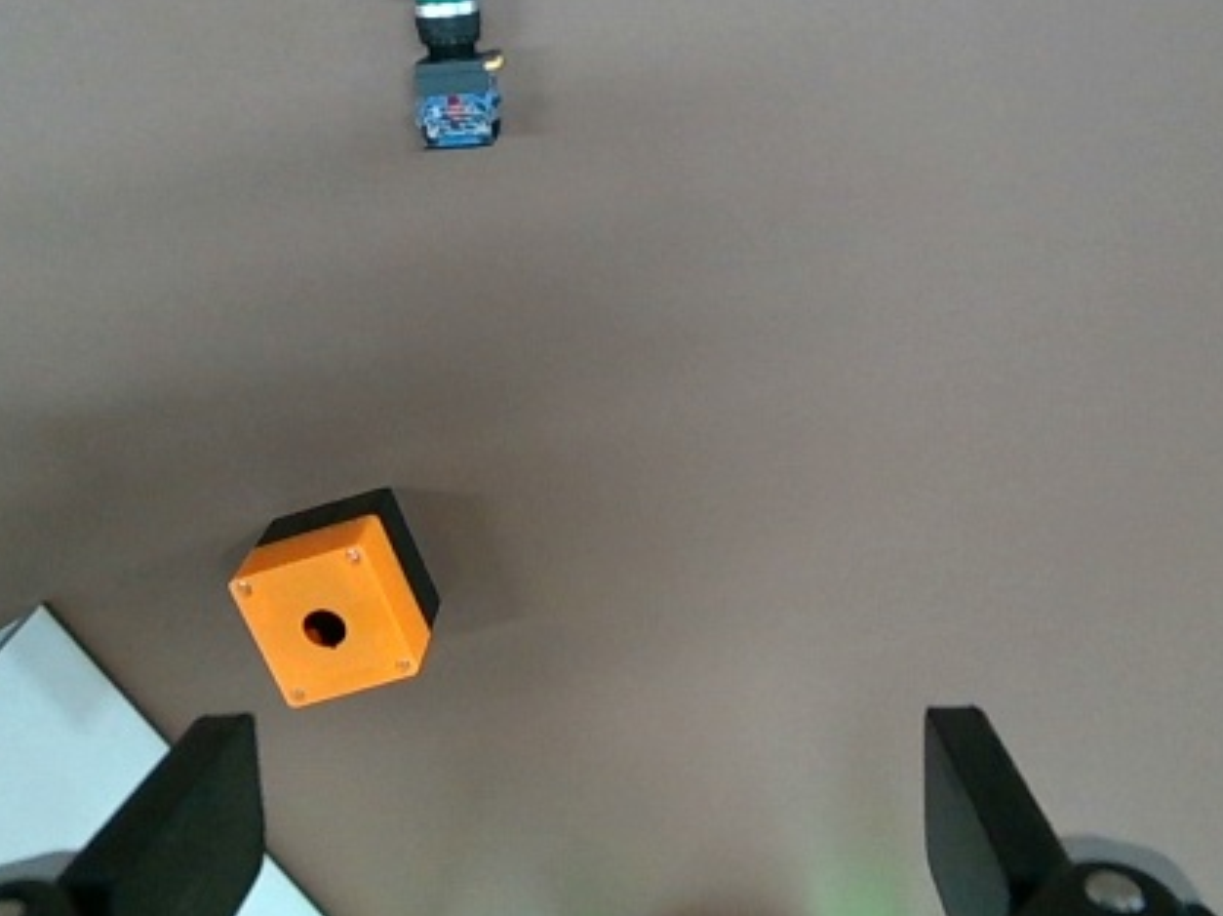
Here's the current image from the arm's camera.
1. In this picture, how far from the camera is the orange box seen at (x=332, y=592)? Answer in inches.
22 in
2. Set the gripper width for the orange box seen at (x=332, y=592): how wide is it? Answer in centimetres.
9 cm
